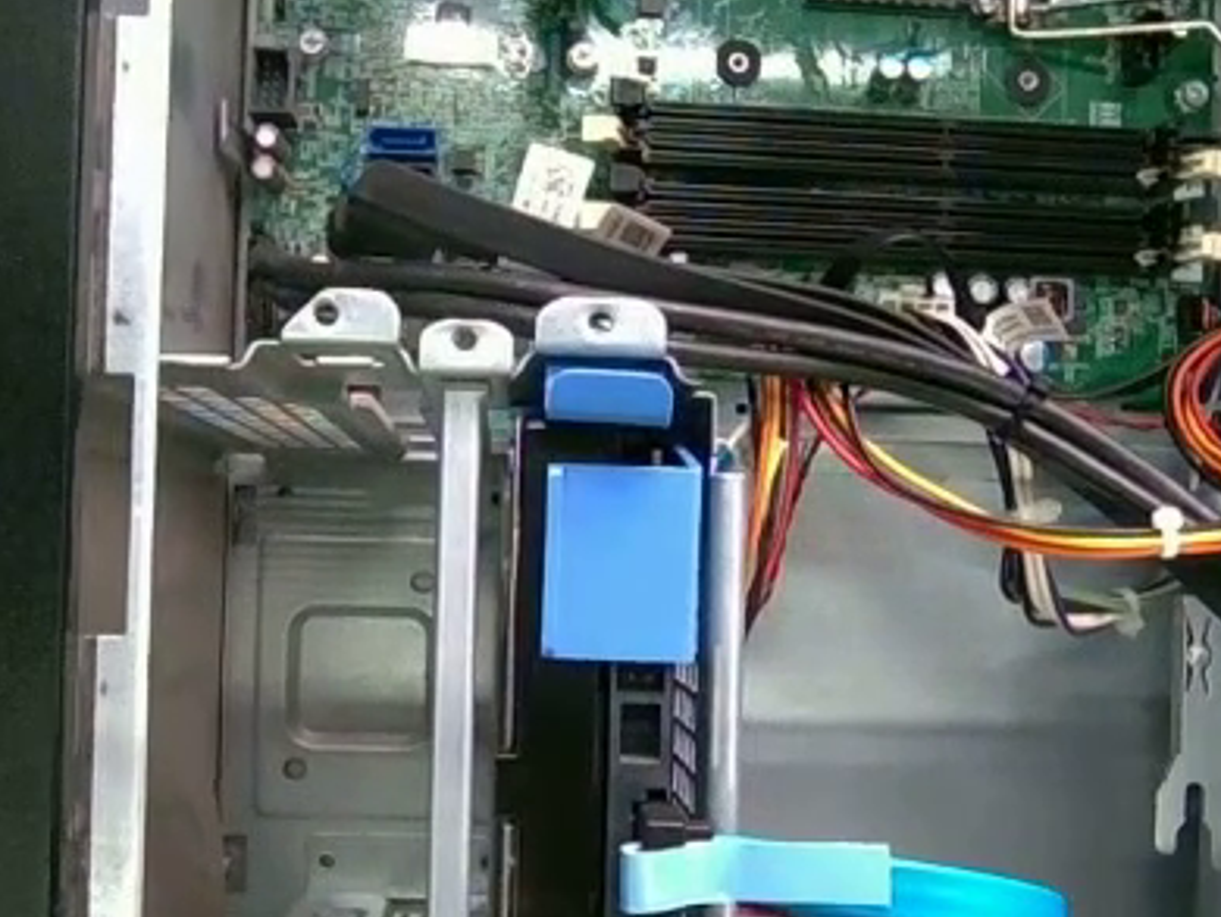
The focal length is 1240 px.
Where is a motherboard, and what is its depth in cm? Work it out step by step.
Location: (665, 14)
Edge pixels: (248, 82), (1213, 82)
Size in the image = 1213 - 248 = 965 px
Physical size ≈ 24.2 cm
Depth = focal length × physical size / size in the image = 1240 × 24.2 / 965 = 31.1 cm
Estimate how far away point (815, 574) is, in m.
0.326
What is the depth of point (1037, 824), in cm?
32.9
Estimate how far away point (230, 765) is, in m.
0.310
